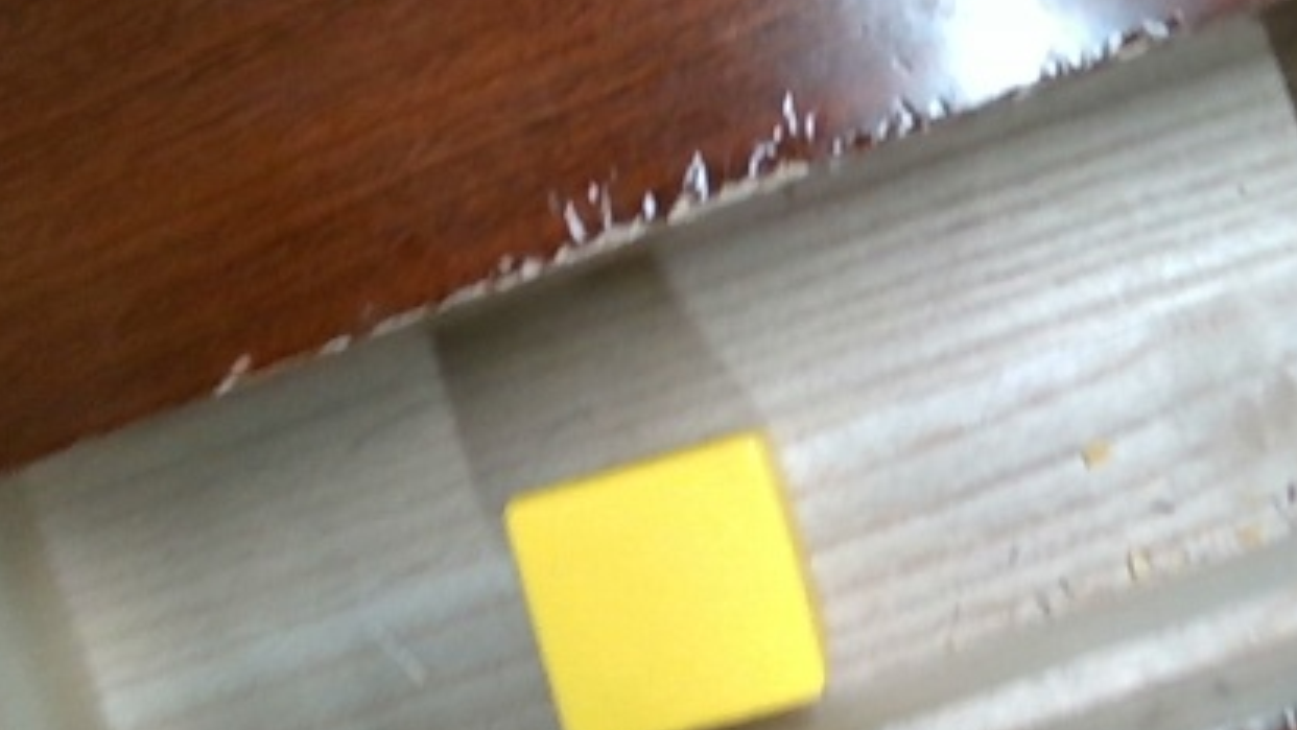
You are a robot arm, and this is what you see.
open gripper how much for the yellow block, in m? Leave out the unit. 0.049
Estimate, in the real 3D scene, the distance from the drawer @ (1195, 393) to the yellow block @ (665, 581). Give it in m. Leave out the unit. 0.125
